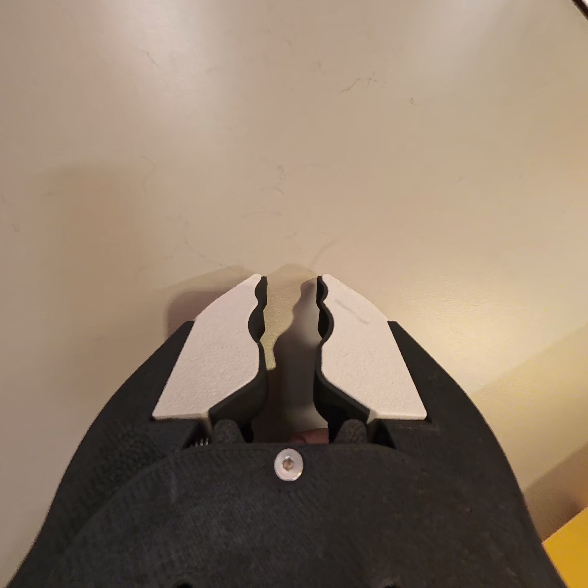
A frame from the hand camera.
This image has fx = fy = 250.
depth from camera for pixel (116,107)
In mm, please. It's 158 millimetres away.
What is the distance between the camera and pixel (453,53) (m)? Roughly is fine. That's 0.20 metres.
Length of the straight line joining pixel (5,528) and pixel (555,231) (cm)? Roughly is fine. My estimate is 36 centimetres.
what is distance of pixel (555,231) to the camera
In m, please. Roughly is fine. Looks like 0.18 metres.
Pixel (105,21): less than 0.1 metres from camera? No
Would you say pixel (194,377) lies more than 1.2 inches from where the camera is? Yes
